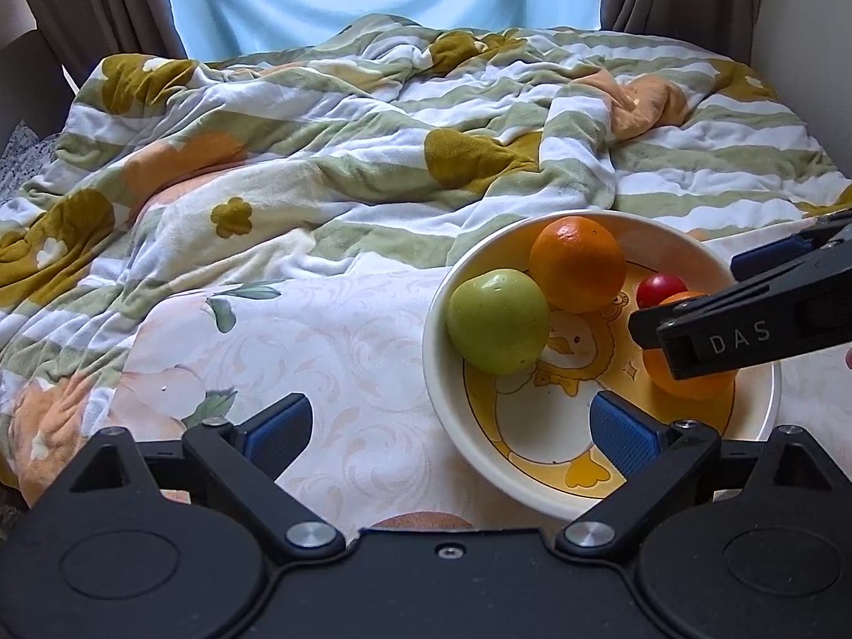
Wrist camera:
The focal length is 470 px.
Which side of the white bowl seen at x=557, y=481 do I nudge, right or left, so it ends up closer to the middle of the image?
[A] left
[B] right
B

Suppose the white bowl seen at x=557, y=481 gets flicked horizontally so it leaves the picture as soon as possible. Does it go left or right?
[A] left
[B] right
B

